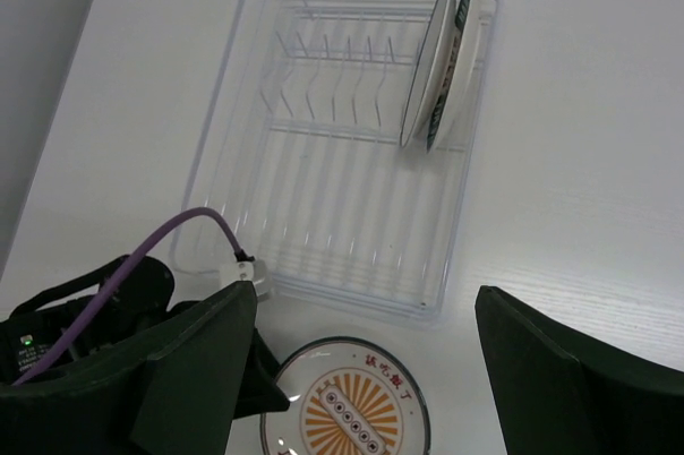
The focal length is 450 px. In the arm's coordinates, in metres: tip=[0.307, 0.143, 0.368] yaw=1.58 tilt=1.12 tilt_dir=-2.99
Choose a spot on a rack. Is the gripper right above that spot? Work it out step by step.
Rack: at (348, 213)
Going straight down, the gripper lands at: (459, 324)
Error right in the picture ≈ -0.131 m
Error up in the picture ≈ 0.140 m
Picture right, in the arm's axes = (cos(yaw), sin(yaw)) = (cos(1.58), sin(1.58)) = (-0.009, 1.000)
Picture up, in the arm's axes = (-sin(yaw), cos(yaw)) = (-1.000, -0.009)
Move = error right · picture right + error up · picture up = -0.131 · (-0.009, 1.000) + 0.140 · (-1.000, -0.009) = (-0.139, -0.132) m
Target = tip + move = (0.307, 0.143) + (-0.139, -0.132) = (0.168, 0.011) m
Distance to move = √((-0.139)² + (-0.132)²) = 0.192 m
Lined up (within 0.02 m)? 0.192 ≥ 0.02, so no
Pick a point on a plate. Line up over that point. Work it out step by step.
Plate: at (351, 436)
Going straight down, the gripper lands at: (459, 324)
Error right in the picture ≈ -0.129 m
Error up in the picture ≈ -0.123 m
Picture right, in the arm's axes = (cos(yaw), sin(yaw)) = (cos(1.58), sin(1.58)) = (-0.009, 1.000)
Picture up, in the arm's axes = (-sin(yaw), cos(yaw)) = (-1.000, -0.009)
Move = error right · picture right + error up · picture up = -0.129 · (-0.009, 1.000) + (-0.123) · (-1.000, -0.009) = (0.124, -0.128) m
Target = tip + move = (0.307, 0.143) + (0.124, -0.128) = (0.431, 0.015) m
Distance to move = √(0.124² + (-0.128)²) = 0.178 m
Lined up to begin with (within 0.02 m)? 0.178 ≥ 0.02, so no
